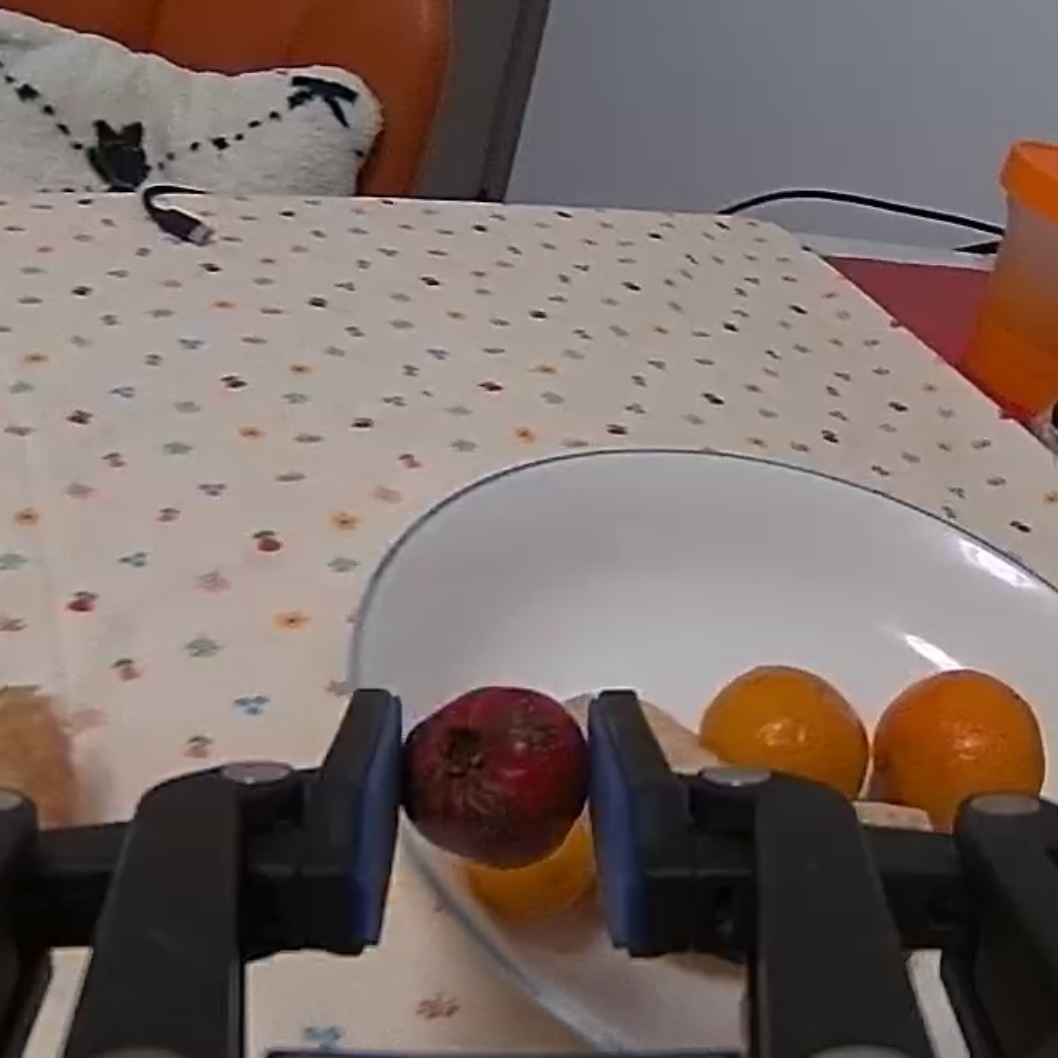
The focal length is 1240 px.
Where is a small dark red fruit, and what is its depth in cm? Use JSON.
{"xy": [498, 760], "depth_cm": 13.8}
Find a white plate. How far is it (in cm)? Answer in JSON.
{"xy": [655, 574], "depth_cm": 31.2}
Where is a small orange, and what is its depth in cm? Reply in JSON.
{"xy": [959, 738], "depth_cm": 24.7}
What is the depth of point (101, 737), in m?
0.249
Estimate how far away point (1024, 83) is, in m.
1.033
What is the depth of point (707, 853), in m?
0.103
